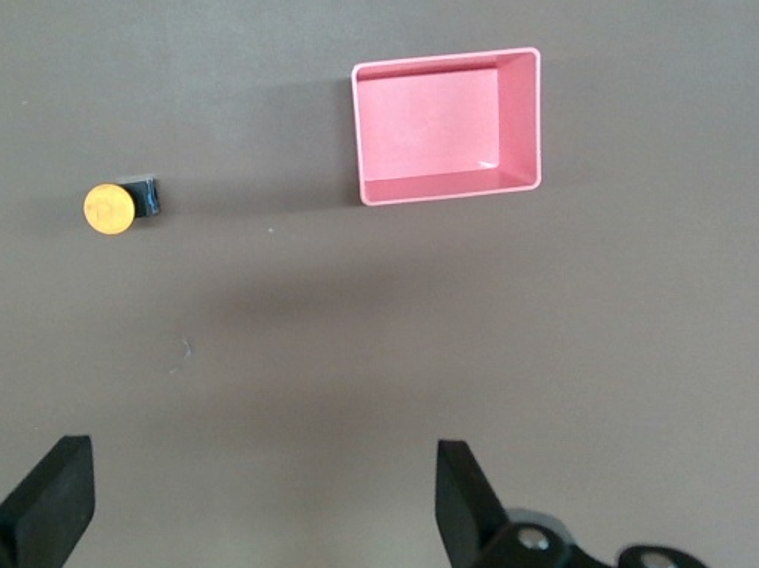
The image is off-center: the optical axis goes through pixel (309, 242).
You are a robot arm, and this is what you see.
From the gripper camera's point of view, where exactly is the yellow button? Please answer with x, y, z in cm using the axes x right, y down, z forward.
[-15.1, -2.4, 44.2]
